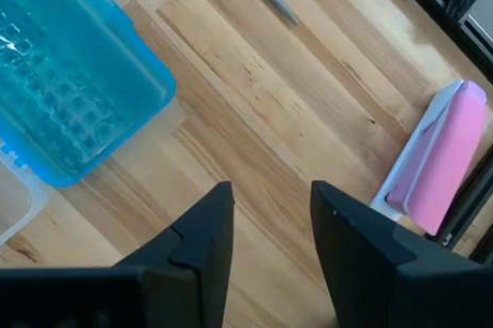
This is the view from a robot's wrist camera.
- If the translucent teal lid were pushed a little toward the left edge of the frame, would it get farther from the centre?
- Yes.
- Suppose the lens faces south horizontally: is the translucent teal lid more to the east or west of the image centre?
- East.
